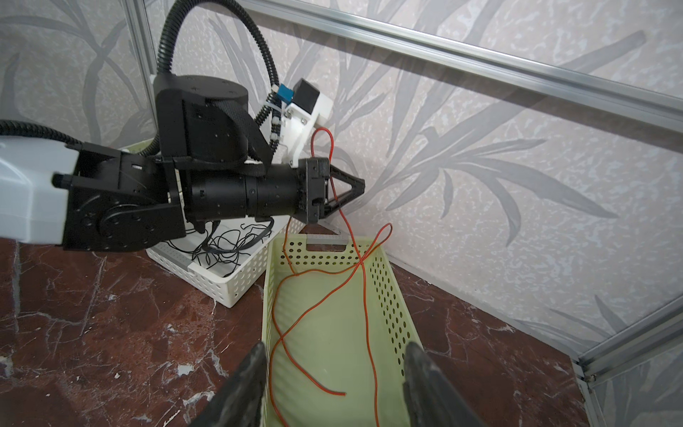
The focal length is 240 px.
Give the horizontal offset in the image from the fingertips to the white basket at (x=226, y=289).
[a] right 6.1 inches
[b] left 6.1 inches
[b]
How much approach distance remains between the fingertips and the white basket at (x=226, y=289)?
[a] 5.8 inches
[b] 12.1 inches
[c] 17.4 inches
[d] 8.4 inches
[d]
Is 19 inches more than the distance from the fingertips to the pale green basket at (x=326, y=341)?
[a] No
[b] Yes
[b]
